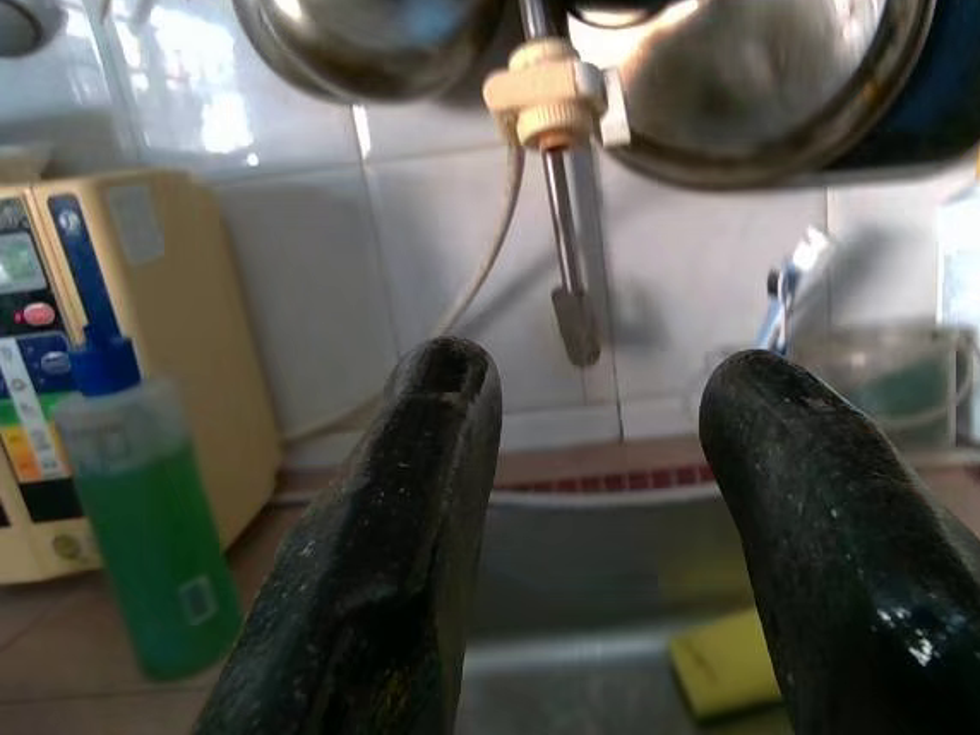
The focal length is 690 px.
Prompt: Suppose the left side of the image were blacked out. Would the yellow sponge be hidden?
Response: no

Prompt: Which way must the camera pan, left or right, for the yellow sponge to leave the frame without ever passing the middle?
Response: left

Prompt: If you covered the half of the photo that doesn't show the green soap bottle at <124, 425>, which half would stay visible, right or left?
Response: left

Prompt: Tearing strips off a print of this image starting at its top, which of the yellow sponge or the green soap bottle at <124, 425> is torn away first?
Response: the green soap bottle

